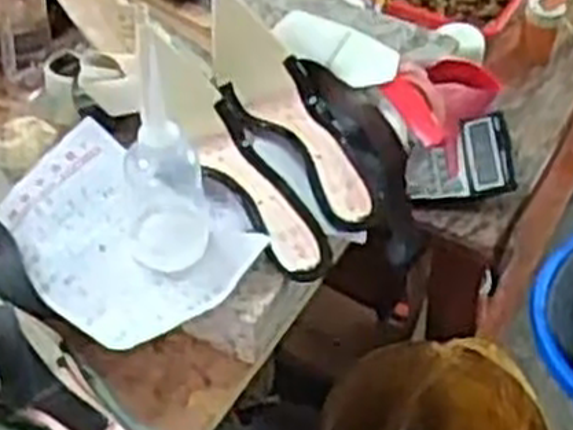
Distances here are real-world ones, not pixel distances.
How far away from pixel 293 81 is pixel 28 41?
272mm

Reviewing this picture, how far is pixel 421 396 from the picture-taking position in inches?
55.20

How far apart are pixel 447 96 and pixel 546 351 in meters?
0.243

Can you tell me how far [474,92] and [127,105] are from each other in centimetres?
31.2

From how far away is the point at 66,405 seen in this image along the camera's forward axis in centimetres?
76.7

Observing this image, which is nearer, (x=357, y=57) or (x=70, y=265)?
(x=70, y=265)

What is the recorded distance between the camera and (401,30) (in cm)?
104.2

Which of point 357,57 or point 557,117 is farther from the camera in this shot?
point 557,117

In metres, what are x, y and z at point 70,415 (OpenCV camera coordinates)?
(-0.152, 0.141, 0.765)

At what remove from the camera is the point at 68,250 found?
2.732 ft

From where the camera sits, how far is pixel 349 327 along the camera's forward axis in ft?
4.930

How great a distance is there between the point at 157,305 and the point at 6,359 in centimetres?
11.8

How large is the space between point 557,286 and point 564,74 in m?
0.557

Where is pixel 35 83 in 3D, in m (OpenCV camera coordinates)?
(-0.235, -0.124, 1.011)

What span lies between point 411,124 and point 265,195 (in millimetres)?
150

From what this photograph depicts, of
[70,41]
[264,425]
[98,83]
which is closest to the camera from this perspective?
[98,83]

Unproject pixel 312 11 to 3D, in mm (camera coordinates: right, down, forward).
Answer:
(25, -192, 1028)

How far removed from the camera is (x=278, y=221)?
2.798 feet

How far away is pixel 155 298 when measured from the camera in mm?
811

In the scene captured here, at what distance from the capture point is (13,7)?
98.1 cm

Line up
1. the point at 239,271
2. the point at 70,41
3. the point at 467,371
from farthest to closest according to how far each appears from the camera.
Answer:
the point at 467,371, the point at 70,41, the point at 239,271

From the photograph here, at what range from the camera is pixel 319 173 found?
902mm

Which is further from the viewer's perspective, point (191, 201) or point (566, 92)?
point (566, 92)
